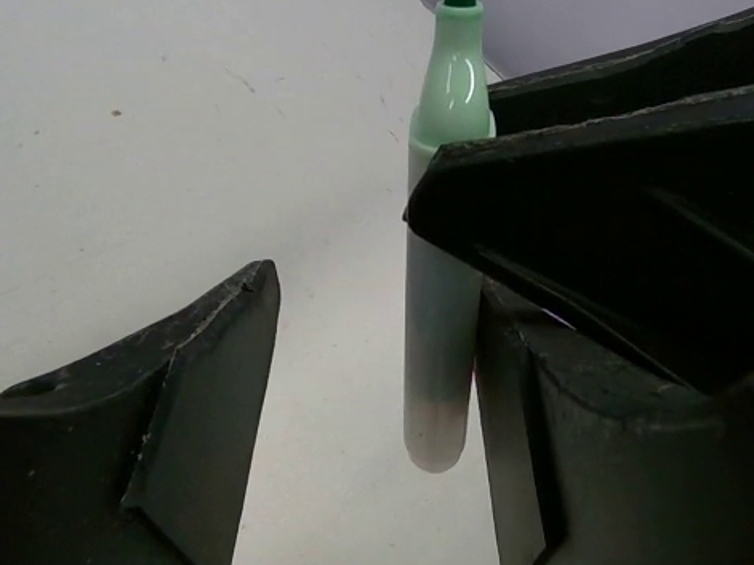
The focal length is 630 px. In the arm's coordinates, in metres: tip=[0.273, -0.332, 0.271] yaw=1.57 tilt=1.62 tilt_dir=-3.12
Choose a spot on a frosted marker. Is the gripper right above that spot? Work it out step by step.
Frosted marker: at (453, 112)
Spot straight below the gripper: (185, 539)
Error right in the image ≈ -0.010 m, after correcting for the viewing angle (in raw pixels, the point is right of the landing spot)
Error up in the image ≈ -0.011 m, after correcting for the viewing angle (in raw pixels, the point is above the landing spot)
Image right, in the arm's axes = (cos(yaw), sin(yaw)) = (cos(1.57), sin(1.57)) = (0.001, 1.000)
Image up, in the arm's axes = (-sin(yaw), cos(yaw)) = (-1.000, 0.001)
Move = error right × image right + error up × image up = -0.010 × (0.001, 1.000) + (-0.011) × (-1.000, 0.001) = (0.011, -0.010) m
New position = tip + move = (0.273, -0.332) + (0.011, -0.010) = (0.284, -0.342) m
Length of the move = √(0.011² + (-0.010)²) = 0.015 m
Lined up (within 0.02 m)? 0.015 < 0.02, so yes
